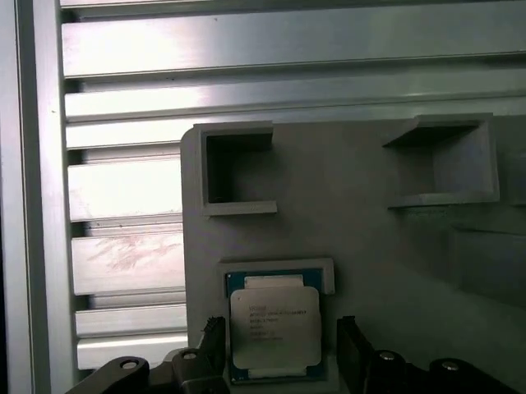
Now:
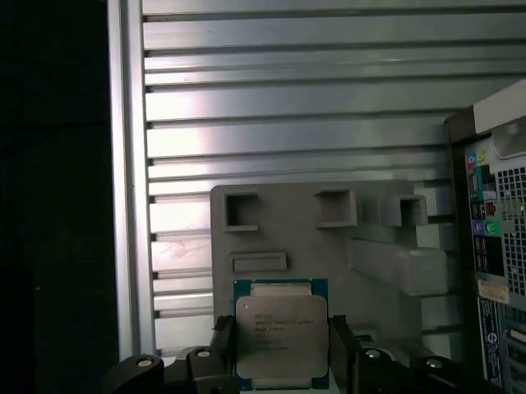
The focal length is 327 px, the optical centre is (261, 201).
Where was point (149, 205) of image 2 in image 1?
[68, 169]
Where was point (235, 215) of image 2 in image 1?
[229, 185]
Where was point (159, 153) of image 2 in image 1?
[87, 69]
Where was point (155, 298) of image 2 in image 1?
[80, 345]
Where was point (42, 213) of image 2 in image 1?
hidden
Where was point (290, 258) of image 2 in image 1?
[339, 270]
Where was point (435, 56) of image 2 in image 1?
out of view
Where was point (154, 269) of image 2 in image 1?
[77, 291]
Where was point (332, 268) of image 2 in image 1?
[421, 290]
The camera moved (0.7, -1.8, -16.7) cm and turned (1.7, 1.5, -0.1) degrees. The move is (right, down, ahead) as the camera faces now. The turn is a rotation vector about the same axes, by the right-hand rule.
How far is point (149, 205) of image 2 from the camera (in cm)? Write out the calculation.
Match in image 1: (68, 169)
Lens distortion: small
Corrected for the turn = (68, 169) rotated by (-1.7, -1.5, 0.1) degrees = (57, 178)
Shift in x = 57 - 149 = -92 px
Pixels from centre = 57 - 261 = -204 px
Depth = (focal length × move right - pixels from centre × move ahead) / shift = (327 × 0.7 - (-204) × (-16.7)) / (-92) = (228.9 - 3406.8) / (-92) = -3177.9 / (-92) = 34.5 cm
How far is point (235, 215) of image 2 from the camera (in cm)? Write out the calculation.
Match in image 1: (229, 185)
Lens distortion: small
Corrected for the turn = (229, 185) rotated by (-1.7, -1.5, 0.1) degrees = (220, 195)
Shift in y = 195 - 215 = -20 px
Pixels from centre = 195 - 201 = -6 px
Depth = (focal length × move down - pixels from centre × move ahead) / shift = (327 × (-1.8) - (-6) × (-16.7)) / (-20) = (-588.6 - 100.2) / (-20) = -688.8 / (-20) = 34.4 cm
